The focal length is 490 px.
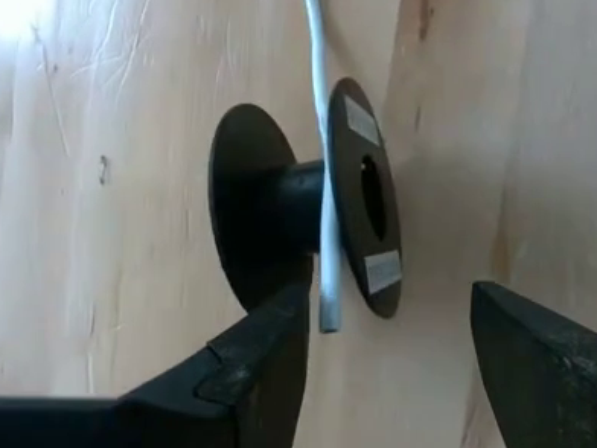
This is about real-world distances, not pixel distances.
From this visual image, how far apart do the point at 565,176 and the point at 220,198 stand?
4.25 inches

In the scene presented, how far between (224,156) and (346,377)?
0.095 meters

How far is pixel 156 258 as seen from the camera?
20.7 cm

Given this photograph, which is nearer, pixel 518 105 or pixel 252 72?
pixel 518 105

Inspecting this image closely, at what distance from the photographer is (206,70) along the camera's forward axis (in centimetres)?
19.7

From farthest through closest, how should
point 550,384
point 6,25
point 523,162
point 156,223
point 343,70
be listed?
point 6,25 > point 156,223 > point 343,70 > point 523,162 > point 550,384

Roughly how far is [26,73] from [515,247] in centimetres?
22.2

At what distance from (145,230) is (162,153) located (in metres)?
0.033

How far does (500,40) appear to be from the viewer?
15.7cm

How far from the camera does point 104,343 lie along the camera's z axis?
0.217m

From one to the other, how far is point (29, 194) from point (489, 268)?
0.200 metres

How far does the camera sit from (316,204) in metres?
0.128

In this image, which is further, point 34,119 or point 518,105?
point 34,119

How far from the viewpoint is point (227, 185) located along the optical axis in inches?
5.00

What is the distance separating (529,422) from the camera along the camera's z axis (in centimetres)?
7.7

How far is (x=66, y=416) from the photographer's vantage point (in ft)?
0.121

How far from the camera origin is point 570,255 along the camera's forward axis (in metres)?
0.150

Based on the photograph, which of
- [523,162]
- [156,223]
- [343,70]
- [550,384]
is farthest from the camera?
[156,223]

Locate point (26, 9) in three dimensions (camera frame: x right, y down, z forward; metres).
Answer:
(-0.123, -0.097, 0.232)

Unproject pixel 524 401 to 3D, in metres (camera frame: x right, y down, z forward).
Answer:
(0.037, 0.029, 0.078)

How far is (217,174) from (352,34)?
0.278 ft

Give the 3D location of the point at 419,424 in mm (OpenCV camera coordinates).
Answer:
(42, 69, 168)

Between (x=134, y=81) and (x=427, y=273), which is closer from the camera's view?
(x=427, y=273)
